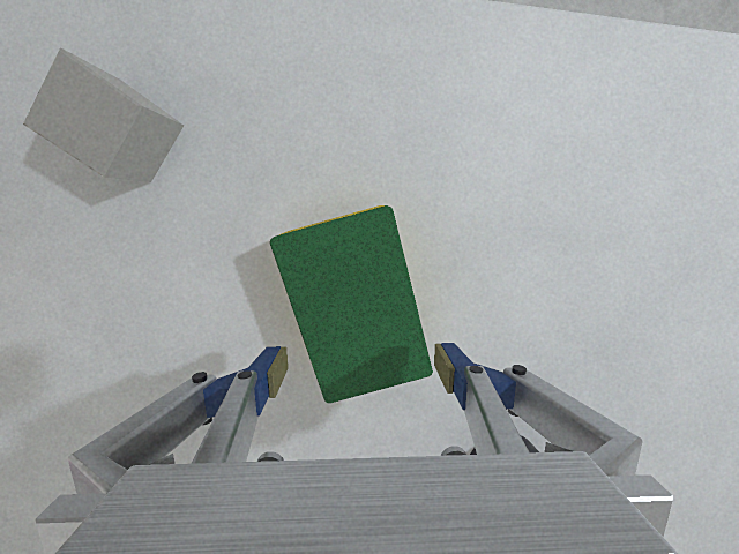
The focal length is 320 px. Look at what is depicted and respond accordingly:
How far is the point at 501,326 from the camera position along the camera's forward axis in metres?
0.198

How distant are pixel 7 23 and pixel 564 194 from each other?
0.295m

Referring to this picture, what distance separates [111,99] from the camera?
0.421ft

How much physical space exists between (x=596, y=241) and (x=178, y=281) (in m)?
0.247

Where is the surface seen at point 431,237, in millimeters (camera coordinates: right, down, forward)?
(36, -23, 183)

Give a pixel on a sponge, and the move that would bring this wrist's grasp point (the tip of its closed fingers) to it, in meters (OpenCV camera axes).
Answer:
(353, 302), offset (-0.004, -0.022, 0.016)

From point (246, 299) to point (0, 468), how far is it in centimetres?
19.9

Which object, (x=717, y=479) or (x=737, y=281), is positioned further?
(x=717, y=479)

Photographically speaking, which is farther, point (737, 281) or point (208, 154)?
point (737, 281)

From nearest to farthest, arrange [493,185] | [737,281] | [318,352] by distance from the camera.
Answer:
[318,352] < [493,185] < [737,281]

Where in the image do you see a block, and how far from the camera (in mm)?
(102, 120), 130 mm

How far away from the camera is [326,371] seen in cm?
16.0

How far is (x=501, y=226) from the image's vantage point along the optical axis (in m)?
0.184

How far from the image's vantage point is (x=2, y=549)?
0.217 metres

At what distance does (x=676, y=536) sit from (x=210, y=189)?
1.372 ft

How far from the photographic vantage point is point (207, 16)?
0.153m

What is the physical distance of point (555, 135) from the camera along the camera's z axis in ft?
0.571

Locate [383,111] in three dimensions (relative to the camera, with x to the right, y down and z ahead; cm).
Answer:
(0.8, -8.8, 16.7)

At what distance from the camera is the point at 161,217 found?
173mm
